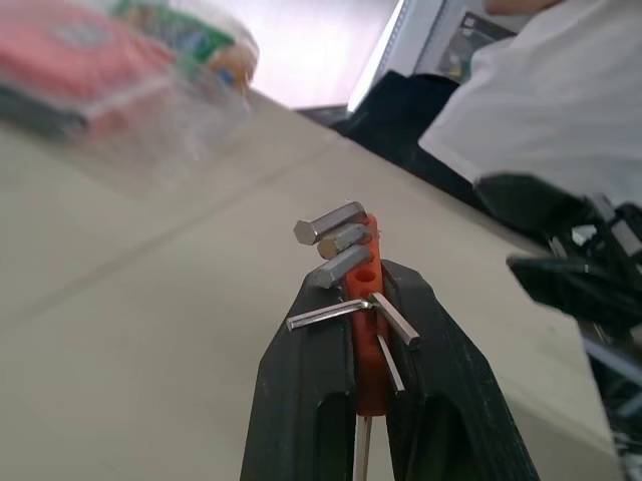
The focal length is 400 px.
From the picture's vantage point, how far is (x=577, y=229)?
22.2 cm

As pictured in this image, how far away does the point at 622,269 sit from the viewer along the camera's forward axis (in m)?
0.199

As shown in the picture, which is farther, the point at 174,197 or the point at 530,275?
the point at 174,197

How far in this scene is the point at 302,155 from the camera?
54.2 centimetres

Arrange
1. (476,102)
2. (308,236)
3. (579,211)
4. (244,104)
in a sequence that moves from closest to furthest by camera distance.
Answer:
1. (308,236)
2. (579,211)
3. (244,104)
4. (476,102)

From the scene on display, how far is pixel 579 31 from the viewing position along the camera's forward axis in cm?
55.5

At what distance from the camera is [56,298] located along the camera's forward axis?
8.85 inches

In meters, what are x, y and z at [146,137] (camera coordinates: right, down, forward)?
(-0.166, -0.099, 0.372)

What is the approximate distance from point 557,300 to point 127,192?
1.037ft

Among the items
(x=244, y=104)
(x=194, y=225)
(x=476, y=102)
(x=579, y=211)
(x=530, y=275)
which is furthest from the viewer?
(x=476, y=102)

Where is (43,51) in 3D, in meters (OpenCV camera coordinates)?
(-0.240, -0.164, 0.336)

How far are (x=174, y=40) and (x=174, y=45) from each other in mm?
12

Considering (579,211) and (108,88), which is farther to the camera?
(108,88)

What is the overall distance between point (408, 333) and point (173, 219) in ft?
0.972

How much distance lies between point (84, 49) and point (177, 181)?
15.2cm

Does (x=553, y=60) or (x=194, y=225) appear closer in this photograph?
(x=194, y=225)

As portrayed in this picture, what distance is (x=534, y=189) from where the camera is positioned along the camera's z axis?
0.221 m

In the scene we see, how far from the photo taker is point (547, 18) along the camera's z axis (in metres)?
0.591

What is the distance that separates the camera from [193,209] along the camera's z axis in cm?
34.6

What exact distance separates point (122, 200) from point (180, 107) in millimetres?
157

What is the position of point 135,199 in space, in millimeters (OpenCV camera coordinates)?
(-155, -35, 327)

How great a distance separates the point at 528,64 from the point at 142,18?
57.1 centimetres

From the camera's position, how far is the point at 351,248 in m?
0.083
